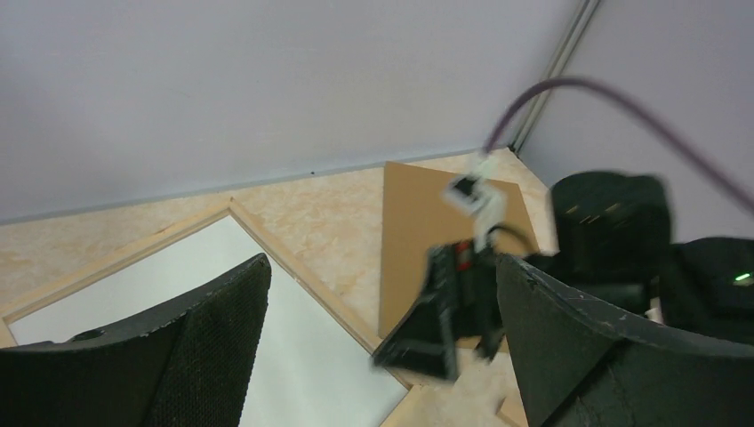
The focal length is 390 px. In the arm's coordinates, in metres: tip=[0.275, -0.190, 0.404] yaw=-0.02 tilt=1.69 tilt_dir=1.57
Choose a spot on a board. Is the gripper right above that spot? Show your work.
Board: pixel (317, 386)
Where the gripper would land: below the image
Gap right in the image ≈ -0.012 m
Gap up in the image ≈ 0.109 m
Image right, in the arm's axes = (cos(yaw), sin(yaw)) = (cos(-0.02), sin(-0.02)) = (1.000, -0.020)
Image up, in the arm's axes = (-sin(yaw), cos(yaw)) = (0.020, 1.000)
Move = gap right × image right + gap up × image up = -0.012 × (1.000, -0.020) + 0.109 × (0.020, 1.000) = (-0.010, 0.109) m
Target = tip + move = (0.275, -0.190) + (-0.010, 0.109) = (0.265, -0.081) m
Length of the move = √((-0.010)² + 0.109²) = 0.109 m
Lined up (within 0.02 m)? 0.109 ≥ 0.02, so no
